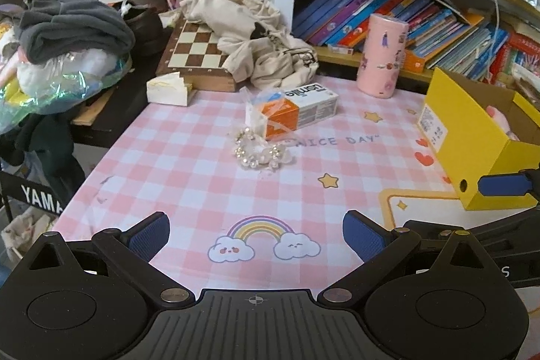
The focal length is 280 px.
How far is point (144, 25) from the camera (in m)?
0.475
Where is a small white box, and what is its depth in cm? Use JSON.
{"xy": [169, 89], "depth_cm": 44.8}
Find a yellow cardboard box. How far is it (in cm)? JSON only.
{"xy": [480, 143], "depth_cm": 27.5}
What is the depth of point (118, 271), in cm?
6.8
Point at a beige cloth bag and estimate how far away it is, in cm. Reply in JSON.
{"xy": [256, 39], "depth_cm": 49.2}
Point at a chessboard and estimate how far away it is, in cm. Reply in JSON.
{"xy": [197, 54], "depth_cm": 49.2}
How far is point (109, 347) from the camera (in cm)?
3.9
